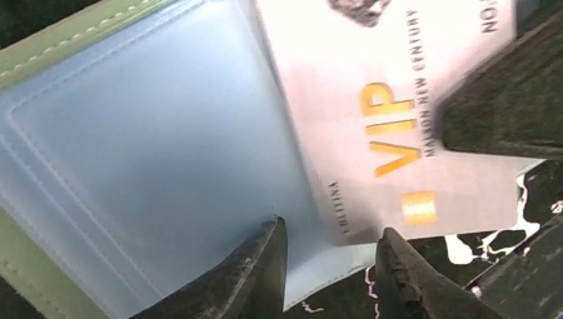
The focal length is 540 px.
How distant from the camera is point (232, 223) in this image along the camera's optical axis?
14.3 centimetres

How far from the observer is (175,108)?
0.407ft

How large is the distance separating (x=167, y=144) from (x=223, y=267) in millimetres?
34

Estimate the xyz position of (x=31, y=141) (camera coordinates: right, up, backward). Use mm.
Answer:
(-51, 4, -116)

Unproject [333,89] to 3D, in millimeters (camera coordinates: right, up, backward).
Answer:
(13, 17, -128)

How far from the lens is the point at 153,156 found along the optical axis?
0.13 metres

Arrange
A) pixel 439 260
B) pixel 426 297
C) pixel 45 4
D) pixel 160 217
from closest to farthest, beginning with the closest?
pixel 426 297, pixel 45 4, pixel 160 217, pixel 439 260

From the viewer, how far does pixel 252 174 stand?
139mm

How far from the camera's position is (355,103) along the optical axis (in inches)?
5.11

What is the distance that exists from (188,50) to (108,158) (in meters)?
0.03

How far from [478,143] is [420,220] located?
0.112ft

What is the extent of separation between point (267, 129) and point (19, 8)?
58 mm

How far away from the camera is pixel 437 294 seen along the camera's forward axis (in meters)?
0.09

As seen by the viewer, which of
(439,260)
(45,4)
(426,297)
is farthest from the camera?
(439,260)

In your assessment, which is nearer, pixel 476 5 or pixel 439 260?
pixel 476 5

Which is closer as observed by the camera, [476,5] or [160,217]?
[476,5]

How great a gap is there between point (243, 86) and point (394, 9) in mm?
38

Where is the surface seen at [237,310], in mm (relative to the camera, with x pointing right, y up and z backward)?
(-7, -24, -88)

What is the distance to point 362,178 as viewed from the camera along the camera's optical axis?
141 mm

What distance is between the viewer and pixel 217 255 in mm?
146

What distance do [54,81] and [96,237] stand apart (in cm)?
3.8

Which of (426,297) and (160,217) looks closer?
(426,297)

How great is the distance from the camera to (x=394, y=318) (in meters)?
0.11
